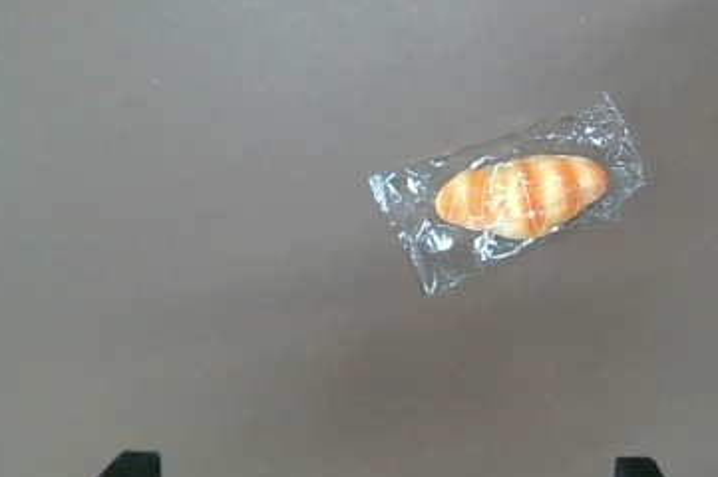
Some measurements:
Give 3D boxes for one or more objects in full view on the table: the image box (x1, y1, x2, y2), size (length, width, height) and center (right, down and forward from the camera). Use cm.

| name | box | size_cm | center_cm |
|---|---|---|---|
| plastic wrapped bread | [370, 95, 644, 294] | [20.8, 10.3, 3.3] | [12.5, -3.3, 60.3] |

